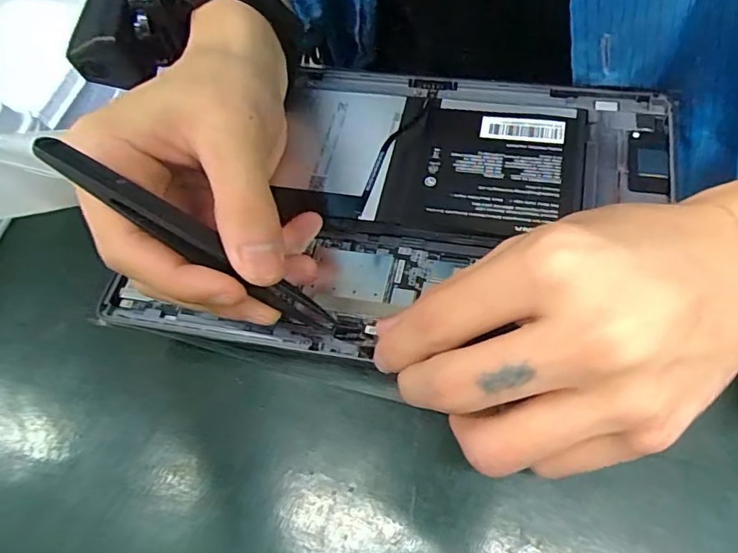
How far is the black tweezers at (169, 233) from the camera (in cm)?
18.5
